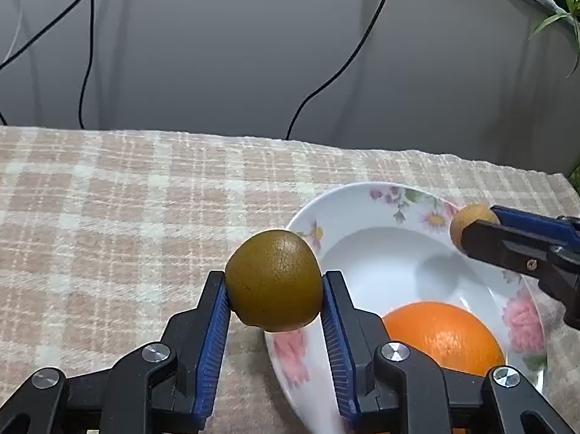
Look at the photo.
Input: Wiping the photo from its left edge toward its right edge, which gets reached sooner, the green-brown round fruit @ [274, 281] or the large orange @ [444, 338]?
A. the large orange
B. the green-brown round fruit
Output: B. the green-brown round fruit
Input: Suppose this picture is shown in an ordinary, unmirrored preview. Does the green-brown round fruit @ [274, 281] appear on the right or left side of the large orange @ [444, 338]?
A. left
B. right
Output: A. left
Input: Which way should I slide the crop box to centre the checked cloth @ [71, 208], left or right?
A. right
B. left
Output: B. left
